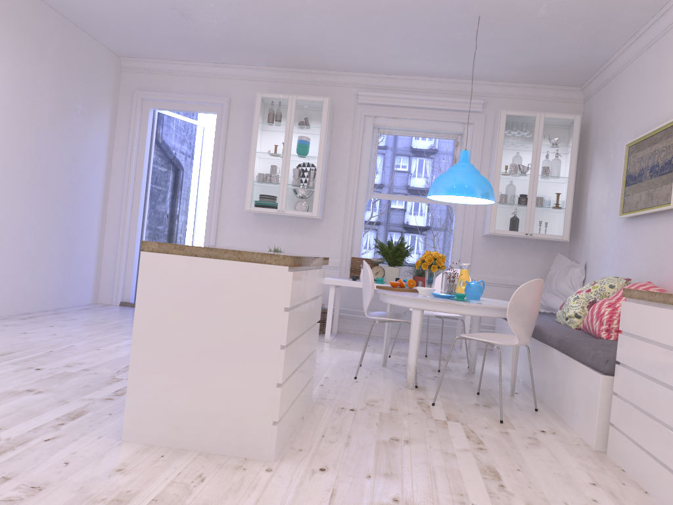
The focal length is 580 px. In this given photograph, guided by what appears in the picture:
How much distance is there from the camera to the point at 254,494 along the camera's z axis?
2046 millimetres

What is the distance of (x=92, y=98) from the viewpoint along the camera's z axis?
21.0 ft

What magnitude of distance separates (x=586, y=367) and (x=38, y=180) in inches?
199

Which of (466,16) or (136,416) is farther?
(466,16)

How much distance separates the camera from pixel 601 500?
231cm

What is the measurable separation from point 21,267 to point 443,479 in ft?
15.3

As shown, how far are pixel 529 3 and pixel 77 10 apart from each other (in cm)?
410

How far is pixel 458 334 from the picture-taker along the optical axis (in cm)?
617

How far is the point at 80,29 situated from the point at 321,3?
2.81 m

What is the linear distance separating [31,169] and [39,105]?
2.01 ft

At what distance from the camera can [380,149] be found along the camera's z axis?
6760mm

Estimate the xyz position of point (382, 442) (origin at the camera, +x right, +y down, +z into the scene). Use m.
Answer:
(0.22, 0.90, 2.76)

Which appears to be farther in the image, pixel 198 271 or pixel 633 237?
pixel 633 237

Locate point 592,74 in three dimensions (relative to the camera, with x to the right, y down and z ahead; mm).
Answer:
(2587, -1797, 5891)

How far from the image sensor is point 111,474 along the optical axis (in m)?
2.09

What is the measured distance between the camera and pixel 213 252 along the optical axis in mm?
2412

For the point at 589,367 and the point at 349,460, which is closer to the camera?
the point at 349,460

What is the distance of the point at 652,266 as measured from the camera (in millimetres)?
4238

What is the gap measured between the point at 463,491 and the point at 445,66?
4830 mm

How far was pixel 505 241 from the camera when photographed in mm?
6450

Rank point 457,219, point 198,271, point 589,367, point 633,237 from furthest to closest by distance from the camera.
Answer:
point 457,219 → point 633,237 → point 589,367 → point 198,271

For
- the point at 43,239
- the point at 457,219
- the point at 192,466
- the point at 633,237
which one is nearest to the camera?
the point at 192,466

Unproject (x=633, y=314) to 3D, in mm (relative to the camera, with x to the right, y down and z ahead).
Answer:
(1416, 296, 2775)
